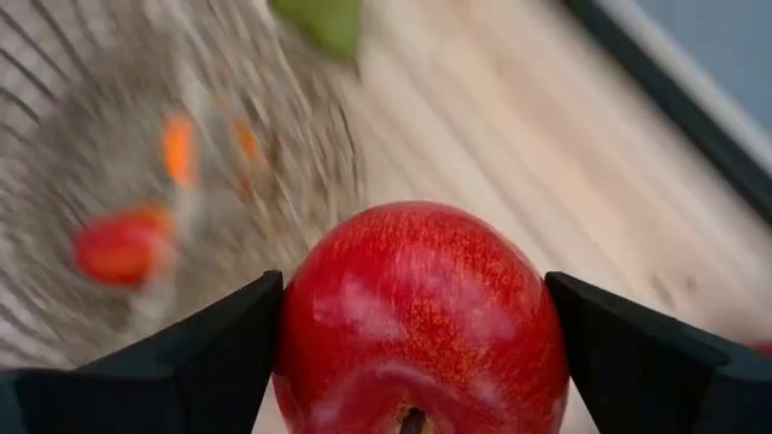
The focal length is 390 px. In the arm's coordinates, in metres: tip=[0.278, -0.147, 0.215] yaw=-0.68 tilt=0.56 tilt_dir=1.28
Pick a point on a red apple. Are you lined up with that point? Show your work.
Red apple: pixel (422, 336)
Going straight down, the gripper lands at: (420, 285)
Error right in the image ≈ 0.005 m
Error up in the image ≈ -0.009 m
Image right, in the arm's axes = (cos(yaw), sin(yaw)) = (cos(-0.68), sin(-0.68)) = (0.778, -0.629)
Image up, in the arm's axes = (-sin(yaw), cos(yaw)) = (0.629, 0.778)
Move = error right * image right + error up * image up = 0.005 * (0.778, -0.629) + (-0.009) * (0.629, 0.778) = (-0.002, -0.010) m
New position = tip + move = (0.278, -0.147) + (-0.002, -0.010) = (0.276, -0.157) m
Distance to move = sqrt((-0.002)^2 + (-0.010)^2) = 0.010 m
Lined up (within 0.02 m)? 0.010 < 0.02, so yes
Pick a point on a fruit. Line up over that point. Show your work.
Fruit: pixel (113, 242)
Going straight down, the gripper lands at: (420, 285)
Error right in the image ≈ -0.252 m
Error up in the image ≈ 0.027 m
Image right, in the arm's axes = (cos(yaw), sin(yaw)) = (cos(-0.68), sin(-0.68)) = (0.778, -0.629)
Image up, in the arm's axes = (-sin(yaw), cos(yaw)) = (0.629, 0.778)
Move = error right * image right + error up * image up = -0.252 * (0.778, -0.629) + 0.027 * (0.629, 0.778) = (-0.179, 0.180) m
New position = tip + move = (0.278, -0.147) + (-0.179, 0.180) = (0.099, 0.033) m
Distance to move = sqrt((-0.179)^2 + 0.180^2) = 0.254 m
Lined up before the move (within 0.02 m)? 0.254 >= 0.02, so no
